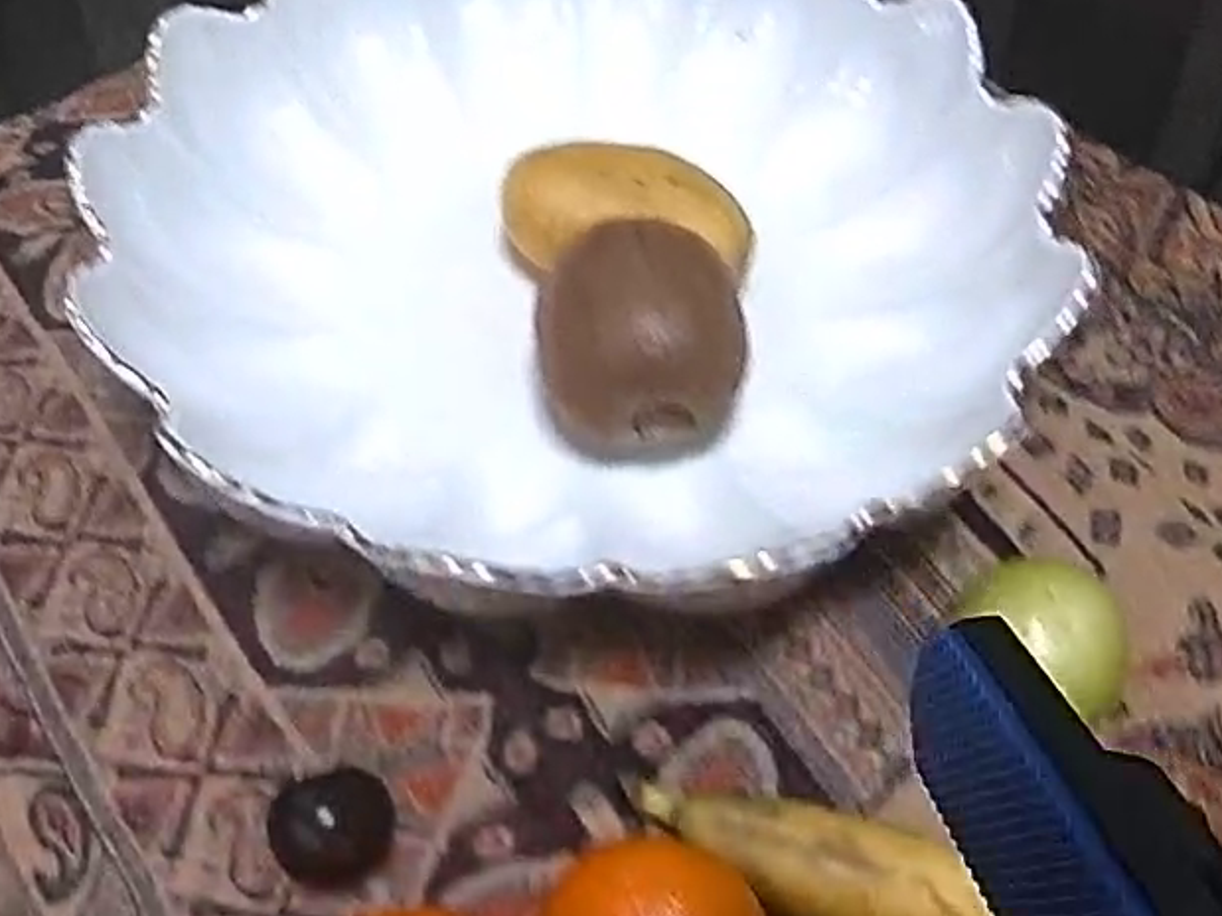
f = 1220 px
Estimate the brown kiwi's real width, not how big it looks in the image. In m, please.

Approximately 0.053 m.

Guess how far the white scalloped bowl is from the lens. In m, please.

Approximately 0.373 m.

